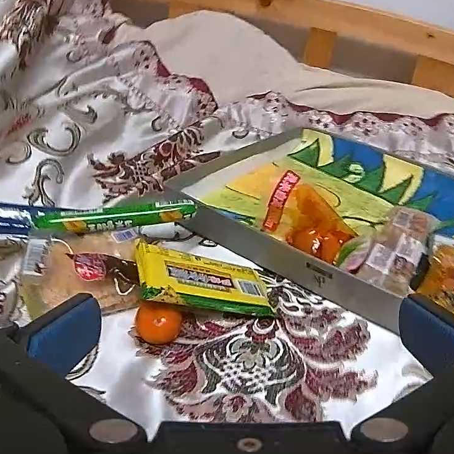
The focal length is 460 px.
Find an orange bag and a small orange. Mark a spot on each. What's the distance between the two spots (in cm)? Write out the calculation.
Orange bag: pixel (306, 217), depth ≈ 39.6 cm
Small orange: pixel (159, 323), depth ≈ 30.9 cm
Gap across the image ≈ 13.1 cm
Depth gap = 39.6 - 30.9 = 8.7 cm
Total distance = sqrt(gap across the image^2 + depth gap^2) = sqrt(13.1^2 + 8.7^2) = 15.7 cm
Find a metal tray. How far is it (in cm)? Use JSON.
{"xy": [306, 261], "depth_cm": 35.3}
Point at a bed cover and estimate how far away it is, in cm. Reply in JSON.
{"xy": [244, 378], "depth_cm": 29.3}
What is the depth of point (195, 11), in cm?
79.0
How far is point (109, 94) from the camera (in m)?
0.585
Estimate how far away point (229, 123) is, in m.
0.621
